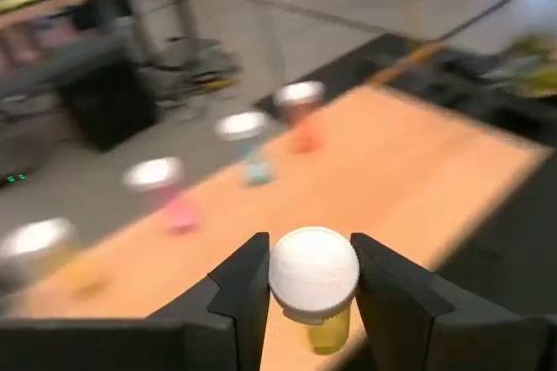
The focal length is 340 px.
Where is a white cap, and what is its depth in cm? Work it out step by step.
Location: (314, 261)
Endpoints: (314, 227), (314, 324)
Span in the image = 324 - 227 = 97 px
Physical span: about 2.7 cm
Depth = focal length * physical span / span in the image = 340 * 2.7 / 97 = 9.5 cm
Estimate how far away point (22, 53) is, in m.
2.481
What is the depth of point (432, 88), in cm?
64.8
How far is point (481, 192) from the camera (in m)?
0.260
